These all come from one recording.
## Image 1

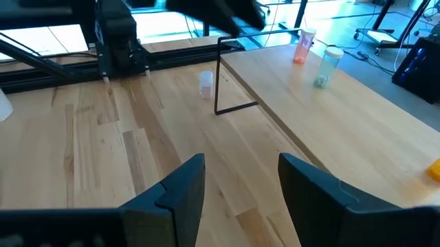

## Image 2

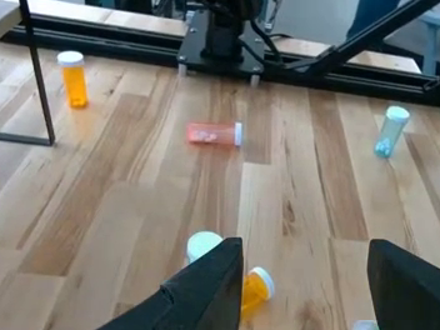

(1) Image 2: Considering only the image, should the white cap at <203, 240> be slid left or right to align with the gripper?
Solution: Right
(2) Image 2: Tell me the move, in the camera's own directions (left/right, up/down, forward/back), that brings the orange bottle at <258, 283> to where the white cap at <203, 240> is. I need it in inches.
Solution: Left by 1.5 in / up by 1.5 in / back by 1.1 in
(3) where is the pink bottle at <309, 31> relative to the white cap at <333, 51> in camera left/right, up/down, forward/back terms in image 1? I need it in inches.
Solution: Left by 0.6 in / up by 2.0 in / forward by 2.2 in
